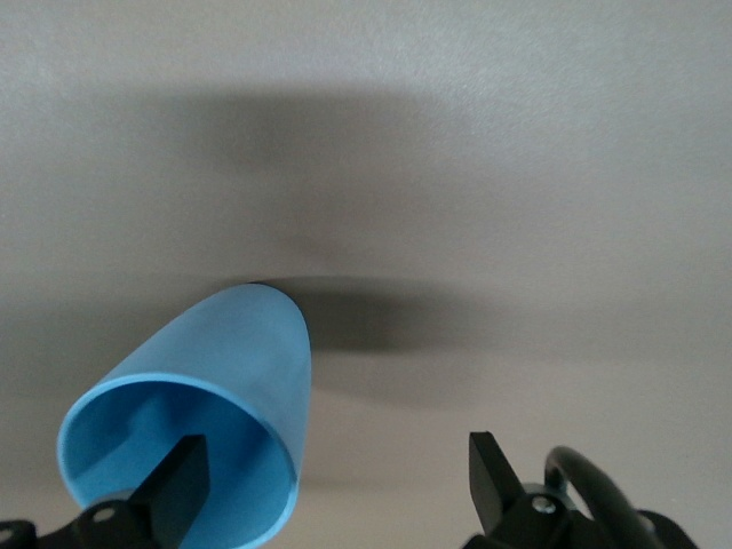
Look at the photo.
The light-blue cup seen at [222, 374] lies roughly 51 millimetres from the fingertips.
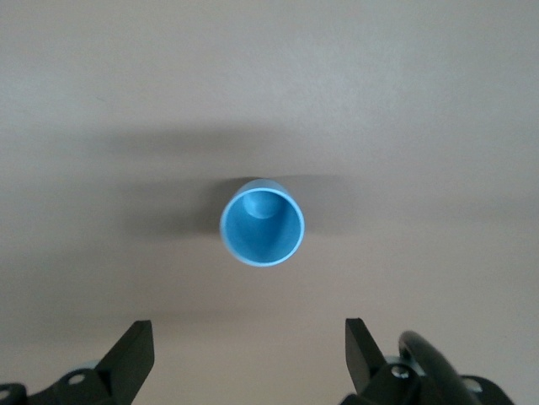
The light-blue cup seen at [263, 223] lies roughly 242 millimetres from the fingertips.
